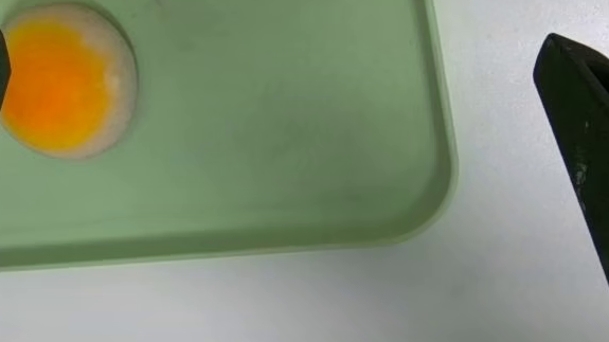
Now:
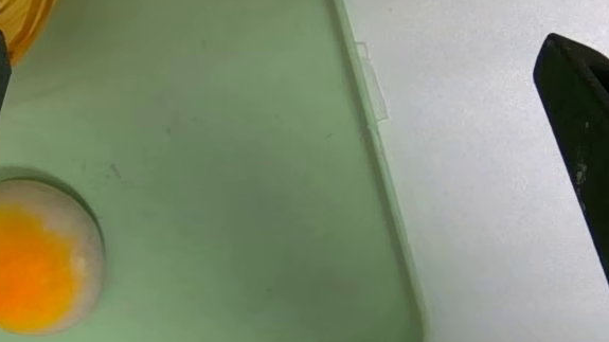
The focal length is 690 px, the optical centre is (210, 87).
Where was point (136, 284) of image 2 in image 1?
[166, 117]
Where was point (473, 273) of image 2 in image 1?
[507, 121]
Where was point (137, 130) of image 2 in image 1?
out of view
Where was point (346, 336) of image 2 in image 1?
[372, 180]
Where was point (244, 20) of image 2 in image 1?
out of view
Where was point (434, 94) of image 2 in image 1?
out of view
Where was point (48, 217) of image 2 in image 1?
[86, 34]
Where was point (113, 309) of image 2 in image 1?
[142, 142]
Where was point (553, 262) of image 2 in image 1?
hidden
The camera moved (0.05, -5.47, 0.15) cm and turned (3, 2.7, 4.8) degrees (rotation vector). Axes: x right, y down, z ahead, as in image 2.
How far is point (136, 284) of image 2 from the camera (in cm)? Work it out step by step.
Match in image 1: (166, 117)
Lens distortion: small
With the camera's turn undone = (166, 117) rotated by (-3, -2.7, -4.8) degrees = (137, 158)
Disparity in y = 158 - 284 = -126 px
Pixels from centre = 158 - 87 = 71 px
Depth = (focal length · move down - pixels from centre · move ahead) / disparity = (690 · (-5.47) - 71 · 0.15) / (-126) = (-3774.3 - 10.65) / (-126) = -3784.95 / (-126) = 30.0 cm
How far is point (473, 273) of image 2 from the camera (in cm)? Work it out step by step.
Match in image 1: (507, 121)
Lens distortion: small
With the camera's turn undone = (507, 121) rotated by (-3, -2.7, -4.8) degrees = (473, 133)
Disparity in y = 133 - 273 = -140 px
Pixels from centre = 133 - 87 = 46 px
Depth = (focal length · move down - pixels from centre · move ahead) / disparity = (690 · (-5.47) - 46 · 0.15) / (-140) = (-3774.3 - 6.9) / (-140) = -3781.2 / (-140) = 27.0 cm
